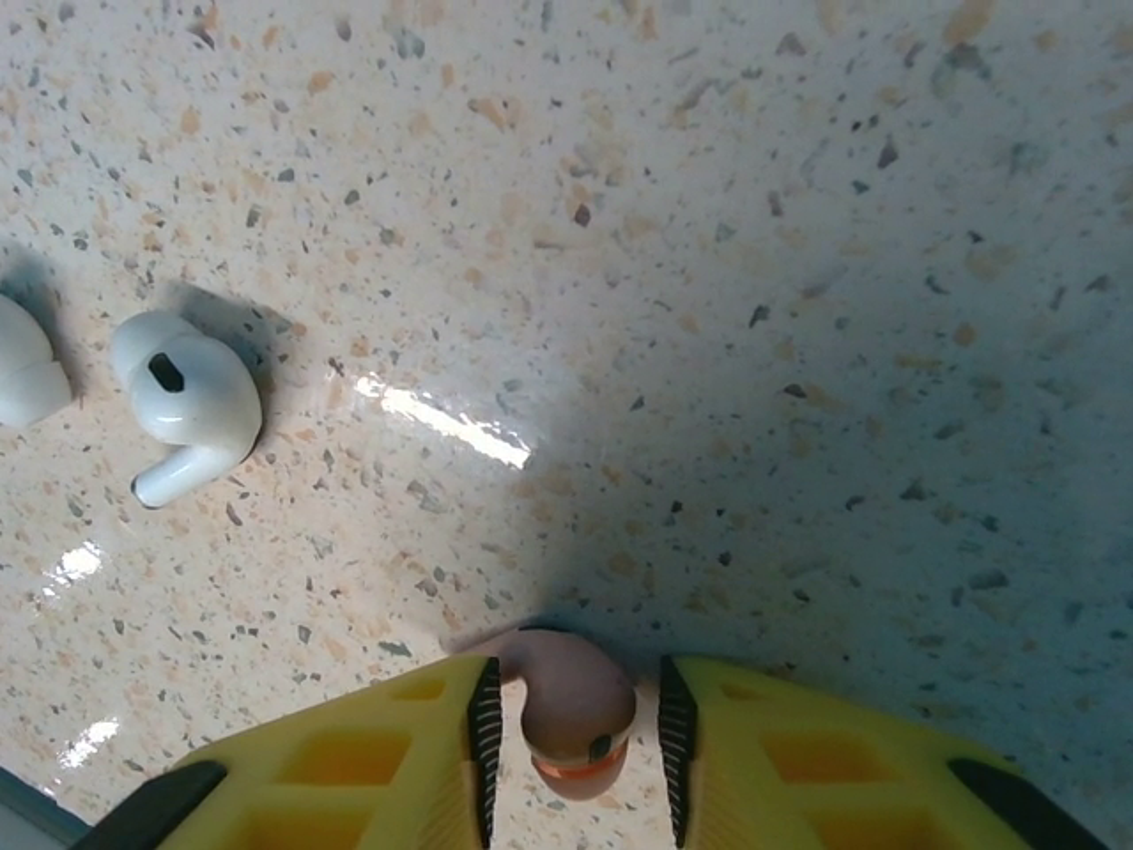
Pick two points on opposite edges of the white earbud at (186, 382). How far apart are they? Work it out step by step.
Real size ≈ 2.6 cm
Edge pixels: (176, 315), (202, 485)
Apparent size = √((202 - 176)² + (485 - 315)²) = 172 px
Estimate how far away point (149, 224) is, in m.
0.097
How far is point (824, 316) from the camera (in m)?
0.071
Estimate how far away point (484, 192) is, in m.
0.079
